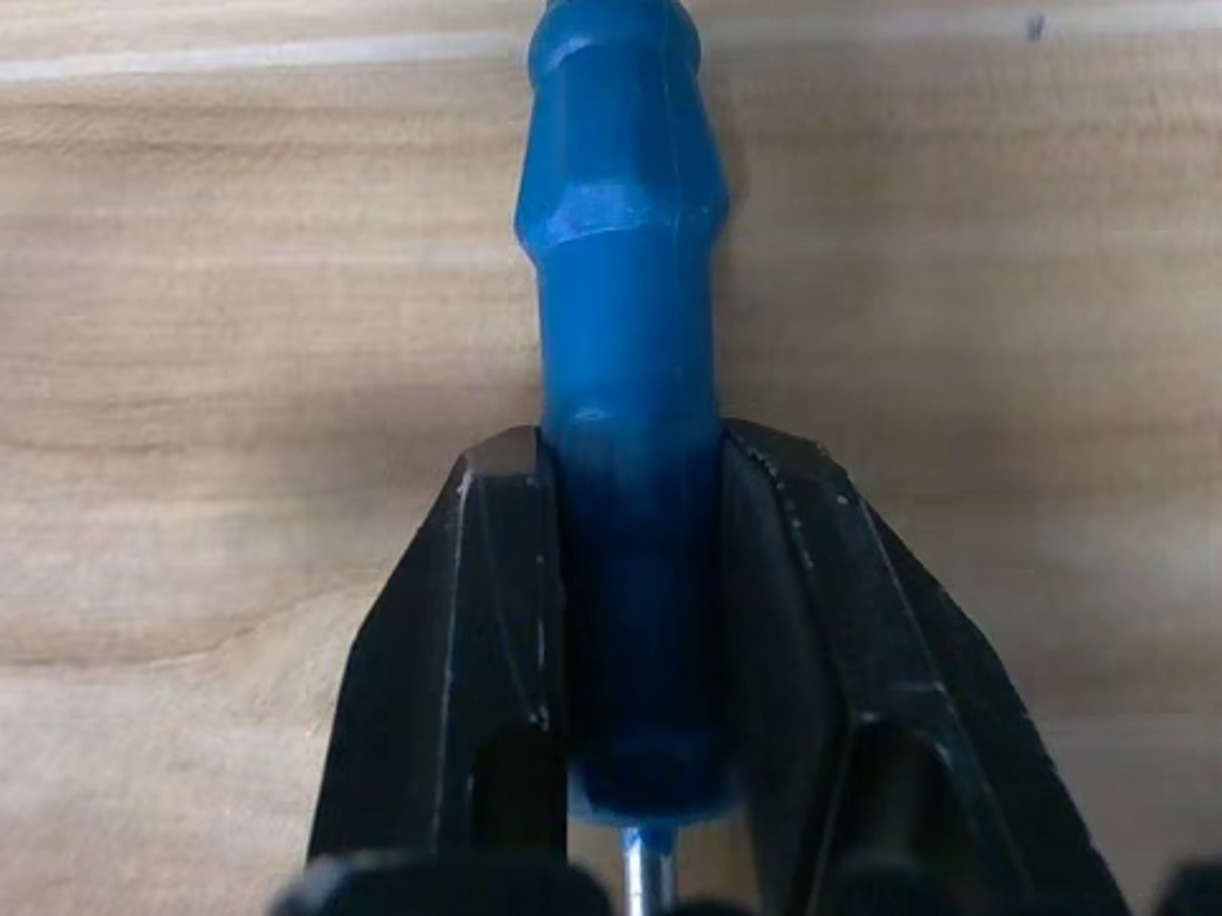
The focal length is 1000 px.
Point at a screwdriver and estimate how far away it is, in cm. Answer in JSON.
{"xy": [626, 368], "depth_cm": 9.2}
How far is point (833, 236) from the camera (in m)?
0.117
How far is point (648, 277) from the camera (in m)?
0.094
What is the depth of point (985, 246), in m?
0.115
